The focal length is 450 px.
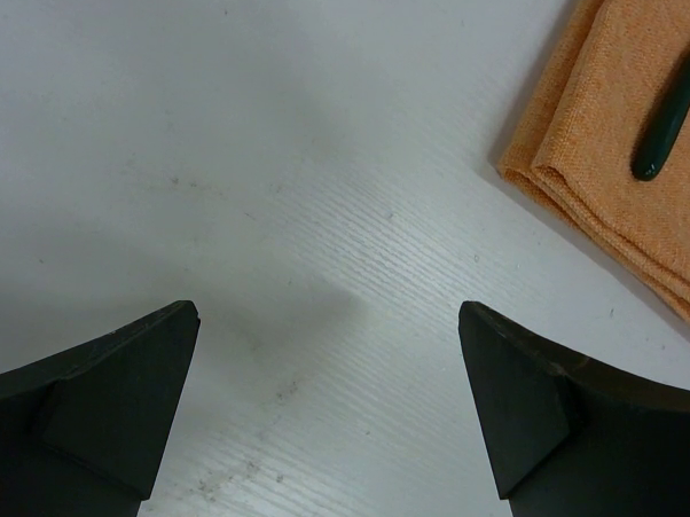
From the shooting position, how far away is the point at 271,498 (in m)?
0.186

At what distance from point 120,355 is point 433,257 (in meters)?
0.142

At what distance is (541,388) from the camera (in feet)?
0.290

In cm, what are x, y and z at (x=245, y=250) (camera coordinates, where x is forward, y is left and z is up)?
(18.2, 4.0, 0.3)

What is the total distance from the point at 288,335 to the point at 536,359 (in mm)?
114

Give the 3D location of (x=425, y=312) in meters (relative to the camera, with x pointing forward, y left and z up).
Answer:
(0.205, -0.037, -0.025)

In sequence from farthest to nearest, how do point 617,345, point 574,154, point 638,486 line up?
1. point 617,345
2. point 574,154
3. point 638,486

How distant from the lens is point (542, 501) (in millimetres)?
88

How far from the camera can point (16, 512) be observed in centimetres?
7.1

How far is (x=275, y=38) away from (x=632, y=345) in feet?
0.786

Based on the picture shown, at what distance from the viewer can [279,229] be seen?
0.186 meters

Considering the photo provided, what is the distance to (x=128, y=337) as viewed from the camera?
0.350ft

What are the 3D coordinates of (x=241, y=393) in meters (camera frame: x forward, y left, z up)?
(0.182, 0.042, -0.055)

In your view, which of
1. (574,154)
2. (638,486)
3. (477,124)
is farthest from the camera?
(477,124)

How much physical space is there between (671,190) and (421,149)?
0.472ft

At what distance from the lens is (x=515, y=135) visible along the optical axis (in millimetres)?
209

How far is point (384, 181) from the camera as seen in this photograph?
0.199 meters

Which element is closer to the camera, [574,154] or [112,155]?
[112,155]

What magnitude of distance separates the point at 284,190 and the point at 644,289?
20.5cm

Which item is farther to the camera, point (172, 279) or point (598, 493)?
point (172, 279)

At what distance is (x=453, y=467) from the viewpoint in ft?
0.691

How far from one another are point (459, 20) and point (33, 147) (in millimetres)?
186

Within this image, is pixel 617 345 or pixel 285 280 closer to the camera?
pixel 285 280
